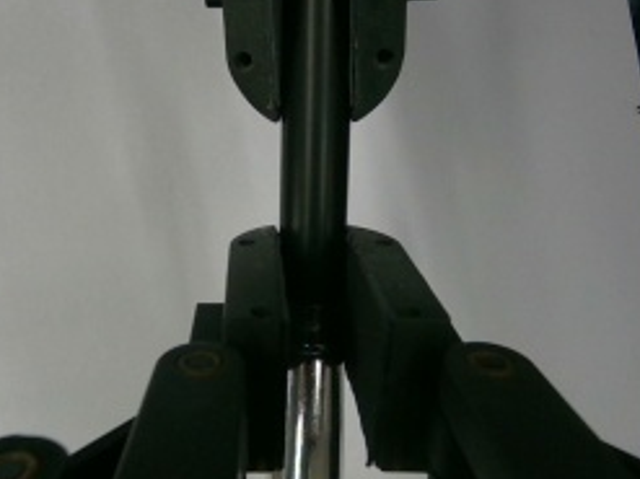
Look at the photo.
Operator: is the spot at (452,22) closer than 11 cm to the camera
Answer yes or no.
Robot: No.
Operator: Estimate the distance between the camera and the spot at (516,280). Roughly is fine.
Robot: Approx. 20 cm.
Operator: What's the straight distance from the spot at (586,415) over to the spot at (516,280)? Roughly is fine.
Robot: Approx. 5 cm.
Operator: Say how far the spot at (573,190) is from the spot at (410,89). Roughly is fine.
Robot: Approx. 6 cm.
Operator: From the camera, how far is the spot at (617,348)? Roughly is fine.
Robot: Approx. 21 cm.
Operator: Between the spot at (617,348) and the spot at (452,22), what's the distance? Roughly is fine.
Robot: Approx. 13 cm.
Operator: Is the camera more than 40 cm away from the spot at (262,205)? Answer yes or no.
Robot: No.
